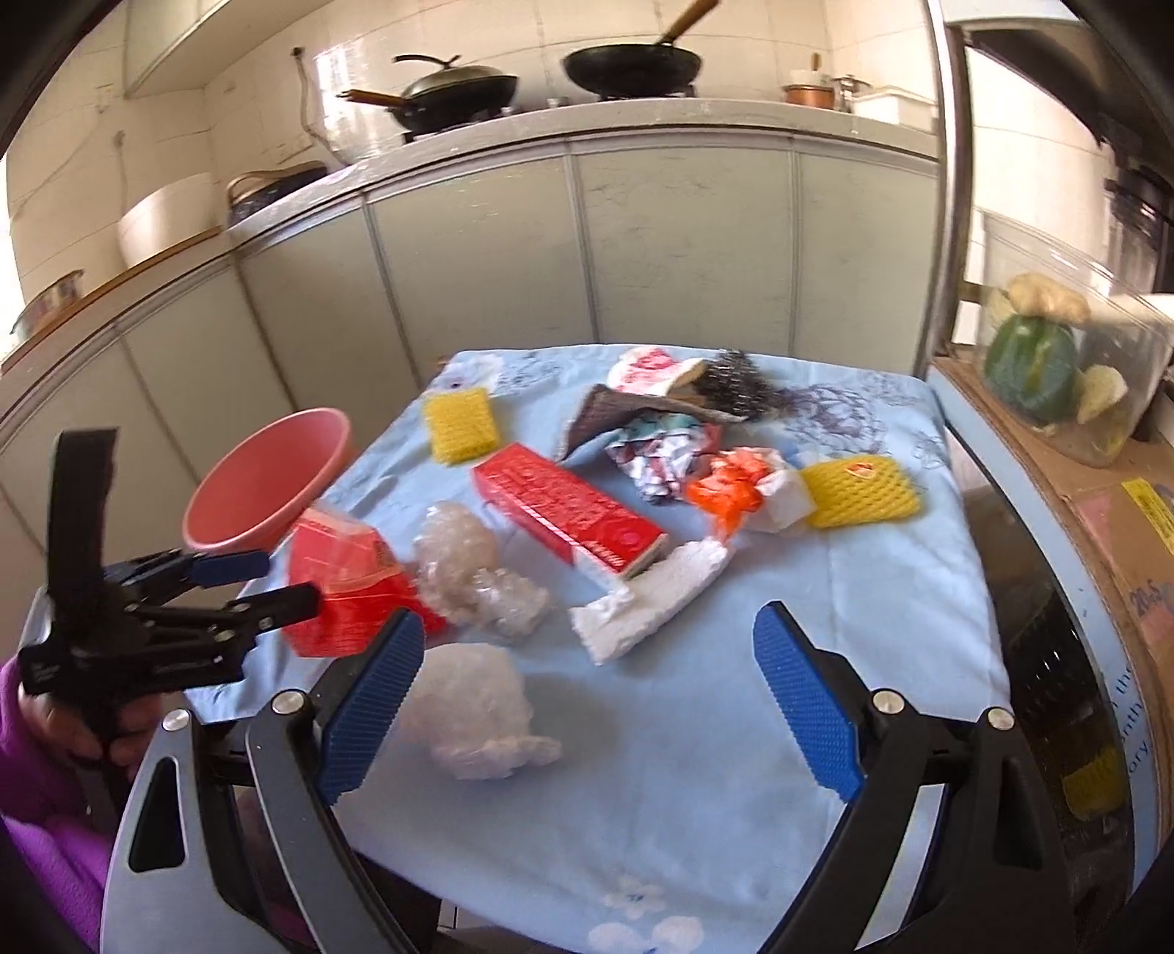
(1) Could you work out the distance between the red box at pixel (588,528) and the pink bin at pixel (250,498)? Tell me briefly.
Solution: 46 cm or so.
(2) open gripper how much for the red box at pixel (588,528)? Tell me briefly.
Solution: It measures about 5 cm.
